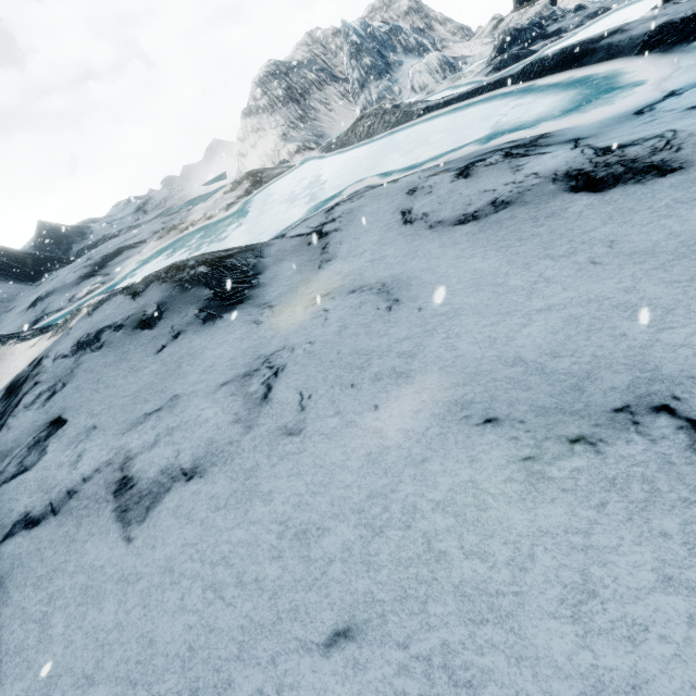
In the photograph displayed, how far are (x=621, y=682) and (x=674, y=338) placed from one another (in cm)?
187

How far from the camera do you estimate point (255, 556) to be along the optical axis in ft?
6.95

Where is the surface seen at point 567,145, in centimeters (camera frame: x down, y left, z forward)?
(-272, -294, 467)

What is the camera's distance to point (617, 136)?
164 inches

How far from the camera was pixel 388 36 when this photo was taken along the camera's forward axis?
23891mm

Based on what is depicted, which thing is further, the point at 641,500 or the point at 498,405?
the point at 498,405

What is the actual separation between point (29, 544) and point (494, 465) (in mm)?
3871

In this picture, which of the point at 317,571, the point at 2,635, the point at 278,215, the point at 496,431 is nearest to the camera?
the point at 317,571

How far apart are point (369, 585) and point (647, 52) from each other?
11240 millimetres

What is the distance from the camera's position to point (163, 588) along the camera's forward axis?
2.21 meters

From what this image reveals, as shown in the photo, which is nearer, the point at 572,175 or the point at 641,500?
the point at 641,500

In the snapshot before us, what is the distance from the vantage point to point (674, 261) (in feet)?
8.43

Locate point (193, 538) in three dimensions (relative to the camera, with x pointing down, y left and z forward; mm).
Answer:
(1320, 1072, 2406)

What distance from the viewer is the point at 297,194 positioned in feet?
43.4

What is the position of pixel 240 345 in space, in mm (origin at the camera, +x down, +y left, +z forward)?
(-33, 1314, 4270)

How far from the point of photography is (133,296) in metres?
6.63

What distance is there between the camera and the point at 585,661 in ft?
4.09

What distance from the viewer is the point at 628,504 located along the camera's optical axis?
1.55 meters

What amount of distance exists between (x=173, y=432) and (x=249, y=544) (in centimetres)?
160

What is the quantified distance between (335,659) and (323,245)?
5729 millimetres

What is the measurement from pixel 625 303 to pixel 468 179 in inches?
133

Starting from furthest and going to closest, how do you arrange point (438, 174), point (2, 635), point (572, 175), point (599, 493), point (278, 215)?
point (278, 215)
point (438, 174)
point (572, 175)
point (2, 635)
point (599, 493)

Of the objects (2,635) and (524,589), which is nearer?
(524,589)
